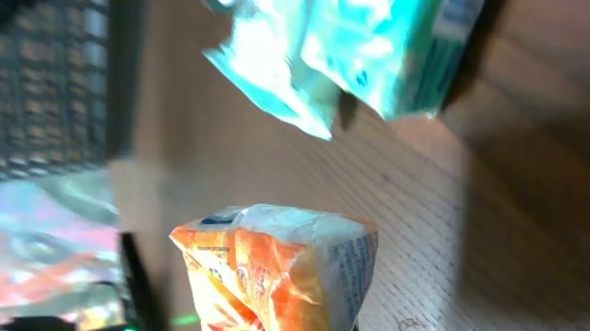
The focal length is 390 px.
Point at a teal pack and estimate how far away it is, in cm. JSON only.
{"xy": [382, 43], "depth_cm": 11.3}
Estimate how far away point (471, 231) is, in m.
0.127
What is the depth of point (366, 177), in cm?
16.6
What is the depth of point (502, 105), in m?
0.115
